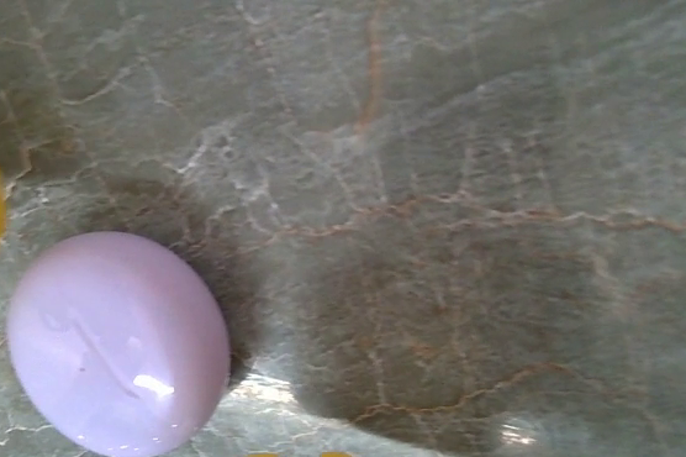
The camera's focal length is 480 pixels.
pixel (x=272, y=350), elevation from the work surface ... 0.0 cm.
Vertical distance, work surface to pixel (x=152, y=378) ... 2.0 cm.
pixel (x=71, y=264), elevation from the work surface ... 1.7 cm.
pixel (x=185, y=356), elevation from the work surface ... 1.7 cm.
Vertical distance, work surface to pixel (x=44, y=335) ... 2.0 cm.
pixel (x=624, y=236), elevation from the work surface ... 0.0 cm.
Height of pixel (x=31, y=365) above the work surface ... 2.0 cm.
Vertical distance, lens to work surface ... 9.0 cm.
